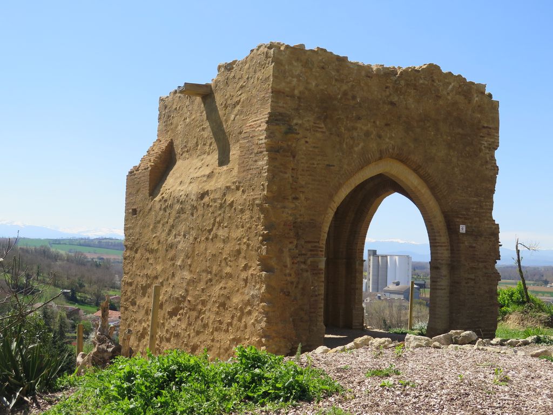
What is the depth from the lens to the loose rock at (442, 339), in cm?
924.2
